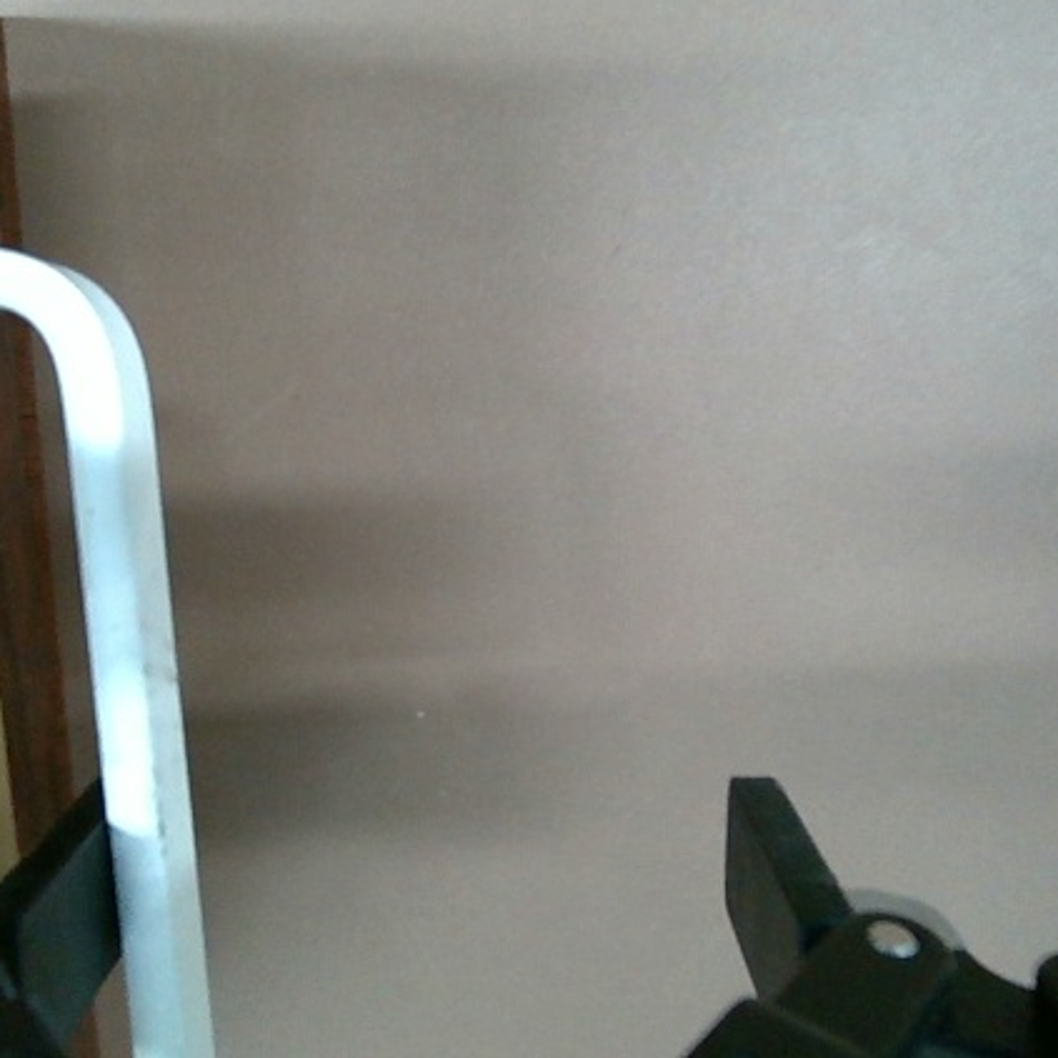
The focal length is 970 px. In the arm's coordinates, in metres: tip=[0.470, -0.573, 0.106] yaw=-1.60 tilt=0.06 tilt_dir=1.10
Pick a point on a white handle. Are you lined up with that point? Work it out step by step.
White handle: at (123, 684)
Where the gripper would land: (489, 656)
Gap right in the image: about -0.036 m
Gap up in the image: about 0.037 m, ignoring height (the point only appears below the landing spot because of the viewpoint)
Image right, in the arm's axes = (cos(yaw), sin(yaw)) = (cos(-1.60), sin(-1.60)) = (-0.029, -1.000)
Image up, in the arm's axes = (-sin(yaw), cos(yaw)) = (1.000, -0.029)
Move = gap right * image right + gap up * image up = -0.036 * (-0.029, -1.000) + 0.037 * (1.000, -0.029) = (0.038, 0.035) m
New position = tip + move = (0.470, -0.573) + (0.038, 0.035) = (0.508, -0.538) m
Distance to move = sqrt(0.038^2 + 0.035^2) = 0.052 m
Lined up (within 0.02 m)? 0.052 >= 0.02, so no
